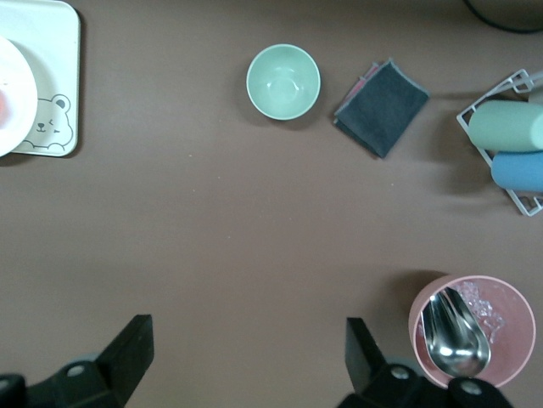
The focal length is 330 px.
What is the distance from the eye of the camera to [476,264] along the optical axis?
0.610m

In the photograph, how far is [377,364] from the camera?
0.113 meters

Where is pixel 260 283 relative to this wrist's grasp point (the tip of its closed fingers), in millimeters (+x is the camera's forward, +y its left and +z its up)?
(455, 15, -87)

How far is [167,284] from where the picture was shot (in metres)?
0.622

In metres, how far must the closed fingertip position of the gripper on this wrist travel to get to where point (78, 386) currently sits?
0.082

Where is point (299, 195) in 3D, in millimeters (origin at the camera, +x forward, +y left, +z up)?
(604, -47, 19)

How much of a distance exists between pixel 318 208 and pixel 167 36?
412mm

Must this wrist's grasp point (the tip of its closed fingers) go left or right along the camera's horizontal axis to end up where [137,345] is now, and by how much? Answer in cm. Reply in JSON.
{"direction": "left", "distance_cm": 4.5}

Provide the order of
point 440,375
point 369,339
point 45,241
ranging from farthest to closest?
point 45,241, point 440,375, point 369,339

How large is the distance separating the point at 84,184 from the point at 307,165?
415 mm

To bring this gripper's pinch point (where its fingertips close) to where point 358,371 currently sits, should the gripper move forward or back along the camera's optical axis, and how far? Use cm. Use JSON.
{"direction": "back", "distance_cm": 3.8}

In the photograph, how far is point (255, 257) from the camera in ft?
2.018

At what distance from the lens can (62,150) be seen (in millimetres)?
597

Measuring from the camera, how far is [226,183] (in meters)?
0.604

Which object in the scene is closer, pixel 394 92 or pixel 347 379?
pixel 394 92

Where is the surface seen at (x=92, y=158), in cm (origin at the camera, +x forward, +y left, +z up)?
(60.3, 33.5, 8.7)

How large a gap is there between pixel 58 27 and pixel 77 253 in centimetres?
41.0

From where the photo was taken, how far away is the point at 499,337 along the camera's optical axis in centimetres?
57.6

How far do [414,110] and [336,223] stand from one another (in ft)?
0.794

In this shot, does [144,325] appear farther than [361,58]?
No

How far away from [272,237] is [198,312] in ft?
0.668

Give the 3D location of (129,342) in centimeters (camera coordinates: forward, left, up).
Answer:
(12.5, 5.5, -5.2)

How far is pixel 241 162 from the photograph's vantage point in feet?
1.968

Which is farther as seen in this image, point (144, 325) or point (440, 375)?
point (440, 375)

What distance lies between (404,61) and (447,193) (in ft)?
0.820

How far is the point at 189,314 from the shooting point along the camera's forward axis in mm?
627

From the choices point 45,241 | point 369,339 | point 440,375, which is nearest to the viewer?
point 369,339
